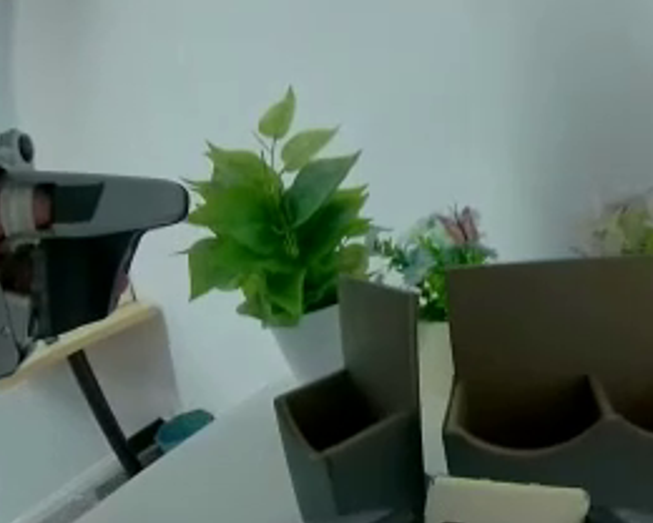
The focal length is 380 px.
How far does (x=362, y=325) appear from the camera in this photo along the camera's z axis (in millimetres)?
220

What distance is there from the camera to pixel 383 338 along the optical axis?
20.0 centimetres

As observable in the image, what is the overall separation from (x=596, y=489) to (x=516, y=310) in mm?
101

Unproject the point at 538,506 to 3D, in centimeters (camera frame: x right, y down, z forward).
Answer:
(5.1, 6.6, 7.6)

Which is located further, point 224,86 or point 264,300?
point 224,86

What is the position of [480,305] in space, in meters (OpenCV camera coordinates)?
(0.078, 0.022, 0.186)

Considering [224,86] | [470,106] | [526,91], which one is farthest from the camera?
[224,86]

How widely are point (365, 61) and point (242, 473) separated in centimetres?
57.3

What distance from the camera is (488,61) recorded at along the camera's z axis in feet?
1.488

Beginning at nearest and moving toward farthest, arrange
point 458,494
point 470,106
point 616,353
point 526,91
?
point 458,494, point 616,353, point 526,91, point 470,106

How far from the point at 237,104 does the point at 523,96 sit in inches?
23.93

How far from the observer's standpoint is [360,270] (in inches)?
15.78

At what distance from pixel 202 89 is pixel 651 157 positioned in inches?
36.61

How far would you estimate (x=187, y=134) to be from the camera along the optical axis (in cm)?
102.1

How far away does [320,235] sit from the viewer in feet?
1.126

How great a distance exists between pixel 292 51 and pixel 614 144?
0.573 m

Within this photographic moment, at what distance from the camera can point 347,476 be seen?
0.167 meters

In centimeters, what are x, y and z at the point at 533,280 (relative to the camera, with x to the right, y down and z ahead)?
(10.3, 0.7, 17.4)

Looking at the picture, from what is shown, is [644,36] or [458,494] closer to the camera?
[458,494]

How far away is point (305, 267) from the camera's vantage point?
13.59 inches

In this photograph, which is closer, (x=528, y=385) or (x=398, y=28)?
(x=528, y=385)

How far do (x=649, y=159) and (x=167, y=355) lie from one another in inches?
65.96

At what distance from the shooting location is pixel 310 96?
2.273 ft
